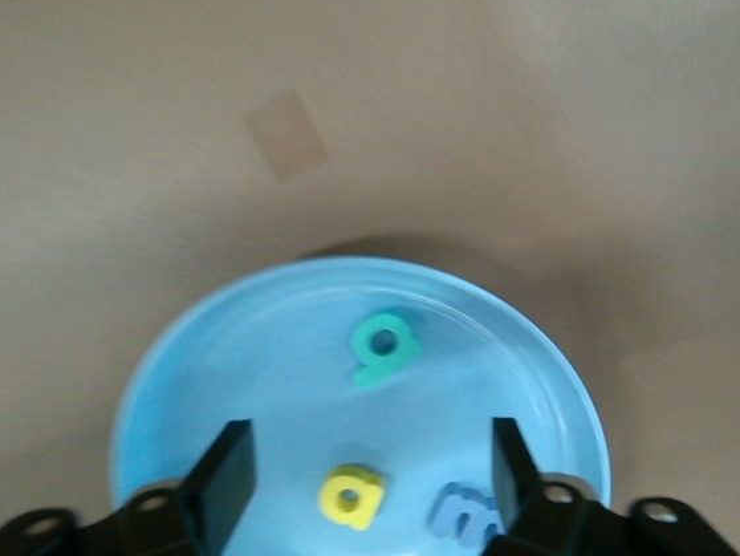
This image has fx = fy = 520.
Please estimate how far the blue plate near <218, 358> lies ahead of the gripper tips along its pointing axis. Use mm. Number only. 39
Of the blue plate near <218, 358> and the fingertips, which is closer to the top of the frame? the blue plate near <218, 358>
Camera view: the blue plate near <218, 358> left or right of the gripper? left
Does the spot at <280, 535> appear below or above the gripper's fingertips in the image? below
